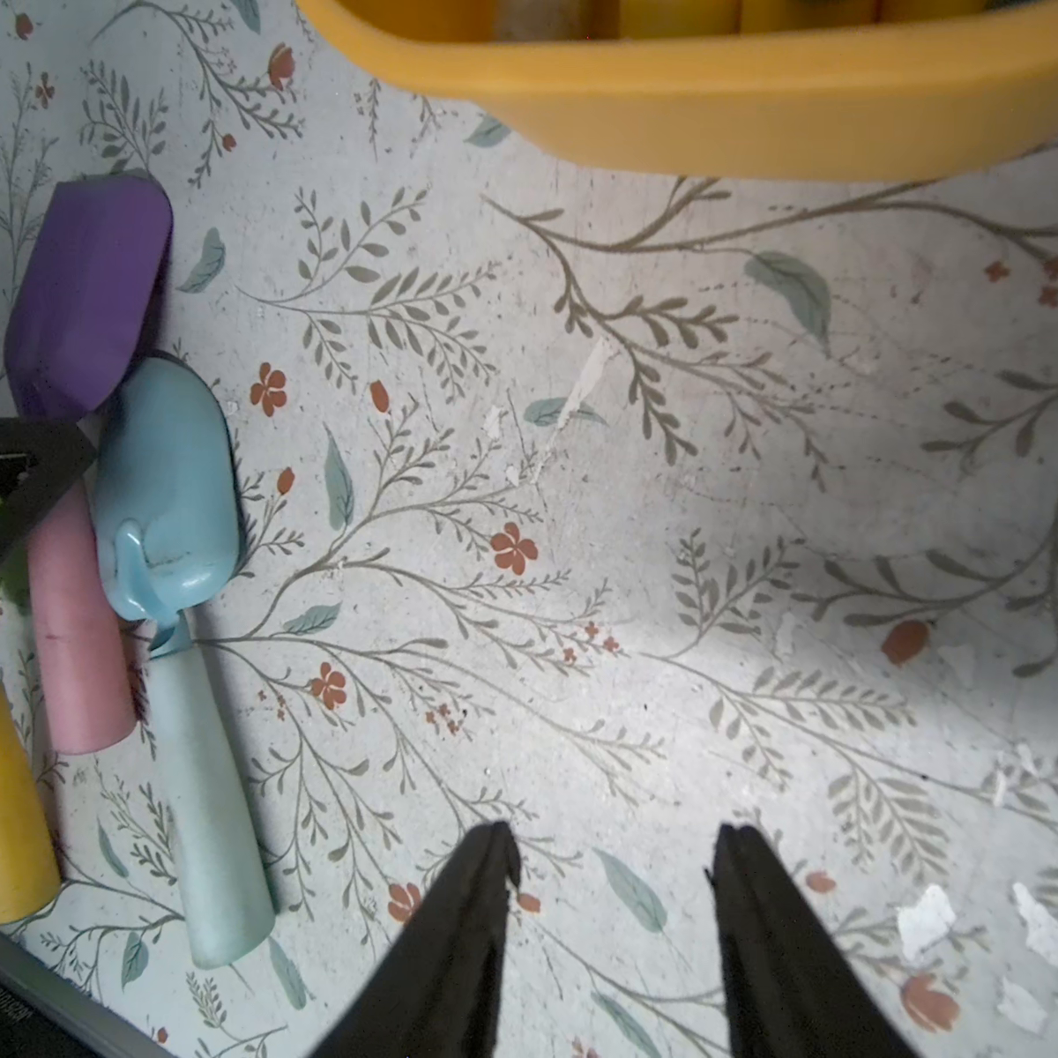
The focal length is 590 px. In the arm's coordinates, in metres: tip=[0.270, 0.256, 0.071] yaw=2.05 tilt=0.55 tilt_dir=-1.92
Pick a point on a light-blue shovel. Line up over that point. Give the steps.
Light-blue shovel: at (172, 496)
Going straight down, the gripper lands at: (715, 711)
Offset right in the image ≈ -0.188 m
Offset up in the image ≈ 0.049 m
Image right, in the arm's axes = (cos(yaw), sin(yaw)) = (cos(2.05), sin(2.05)) = (-0.461, 0.887)
Image up, in the arm's axes = (-sin(yaw), cos(yaw)) = (-0.887, -0.461)
Move = offset right * image right + offset up * image up = -0.188 * (-0.461, 0.887) + 0.049 * (-0.887, -0.461) = (0.043, -0.189) m
Goal = tip + move = (0.270, 0.256) + (0.043, -0.189) = (0.313, 0.067) m
Distance to move = sqrt(0.043^2 + (-0.189)^2) = 0.194 m
Already lined up (within 0.02 m)? 0.194 >= 0.02, so no
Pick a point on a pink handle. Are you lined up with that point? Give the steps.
Pink handle: at (72, 639)
Going straight down, the gripper lands at: (715, 711)
Offset right in the image ≈ -0.236 m
Offset up in the image ≈ -0.001 m
Image right, in the arm's axes = (cos(yaw), sin(yaw)) = (cos(2.05), sin(2.05)) = (-0.461, 0.887)
Image up, in the arm's axes = (-sin(yaw), cos(yaw)) = (-0.887, -0.461)
Move = offset right * image right + offset up * image up = -0.236 * (-0.461, 0.887) + (-0.001) * (-0.887, -0.461) = (0.110, -0.209) m
Goal = tip + move = (0.270, 0.256) + (0.110, -0.209) = (0.380, 0.047) m
Distance to move = sqrt(0.110^2 + (-0.209)^2) = 0.236 m
Lined up (within 0.02 m)? 0.236 >= 0.02, so no
